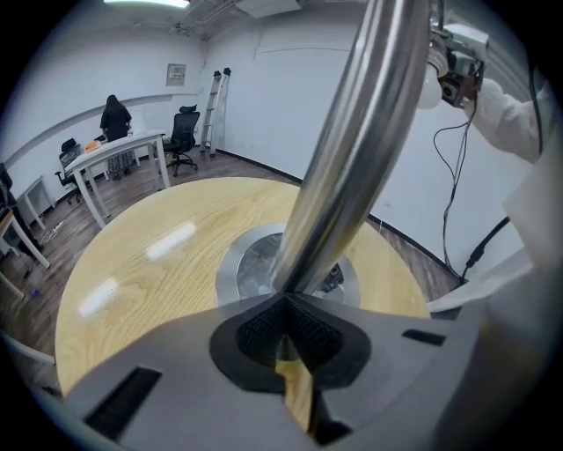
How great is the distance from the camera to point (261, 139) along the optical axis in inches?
87.96

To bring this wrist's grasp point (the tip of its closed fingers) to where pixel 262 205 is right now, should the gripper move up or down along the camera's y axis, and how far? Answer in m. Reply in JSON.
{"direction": "up", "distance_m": 0.098}

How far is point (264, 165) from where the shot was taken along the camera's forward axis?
2.499 m

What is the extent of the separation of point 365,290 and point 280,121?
2534 mm

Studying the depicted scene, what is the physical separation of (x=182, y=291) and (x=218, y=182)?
10.89 inches

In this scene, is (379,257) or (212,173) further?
(212,173)

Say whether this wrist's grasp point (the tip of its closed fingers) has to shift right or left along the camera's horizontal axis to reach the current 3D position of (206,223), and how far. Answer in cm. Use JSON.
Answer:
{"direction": "left", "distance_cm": 14.7}

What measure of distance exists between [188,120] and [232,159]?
1.200m

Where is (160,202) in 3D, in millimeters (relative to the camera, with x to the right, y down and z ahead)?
(-275, -54, 231)

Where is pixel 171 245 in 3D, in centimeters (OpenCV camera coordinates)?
(-17.4, 3.0, 17.0)

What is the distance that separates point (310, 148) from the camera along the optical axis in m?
1.902

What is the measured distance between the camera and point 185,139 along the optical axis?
1.680m

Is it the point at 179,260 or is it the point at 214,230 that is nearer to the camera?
the point at 179,260

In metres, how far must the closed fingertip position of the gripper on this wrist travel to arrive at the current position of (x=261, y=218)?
0.166

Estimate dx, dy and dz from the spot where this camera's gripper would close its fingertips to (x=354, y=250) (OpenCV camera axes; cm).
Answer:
(13.1, -0.6, 12.9)

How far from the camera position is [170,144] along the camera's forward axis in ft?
5.032

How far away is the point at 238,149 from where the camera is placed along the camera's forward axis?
260.7cm

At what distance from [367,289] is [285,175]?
96.20 inches

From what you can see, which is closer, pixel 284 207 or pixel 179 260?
pixel 179 260

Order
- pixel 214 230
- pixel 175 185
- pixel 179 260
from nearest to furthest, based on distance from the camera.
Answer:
pixel 179 260, pixel 214 230, pixel 175 185

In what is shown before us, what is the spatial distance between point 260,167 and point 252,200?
2.582 m

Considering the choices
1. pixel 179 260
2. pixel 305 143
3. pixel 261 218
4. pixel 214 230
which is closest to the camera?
pixel 179 260

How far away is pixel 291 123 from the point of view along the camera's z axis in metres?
1.833

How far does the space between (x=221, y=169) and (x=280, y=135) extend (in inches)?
47.78

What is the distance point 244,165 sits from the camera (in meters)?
2.530

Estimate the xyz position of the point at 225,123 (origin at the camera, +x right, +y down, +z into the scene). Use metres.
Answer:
(-1.311, -2.308, 2.416)

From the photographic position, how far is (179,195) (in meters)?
0.257
